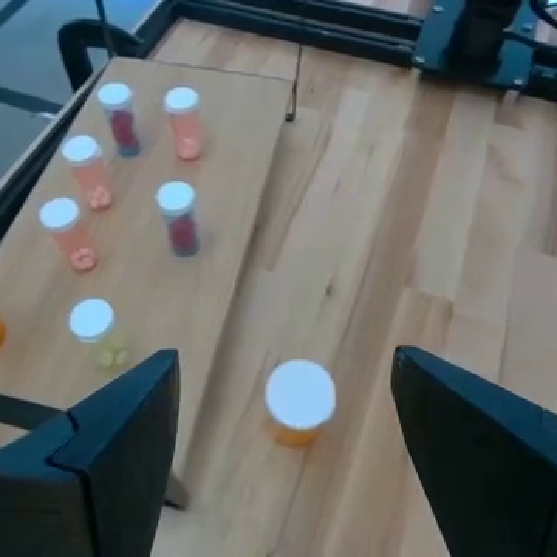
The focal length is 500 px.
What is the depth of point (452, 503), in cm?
8.2
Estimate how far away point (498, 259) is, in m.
0.446
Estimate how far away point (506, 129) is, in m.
0.531
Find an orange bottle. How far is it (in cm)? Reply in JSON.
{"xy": [181, 101], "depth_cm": 40.4}
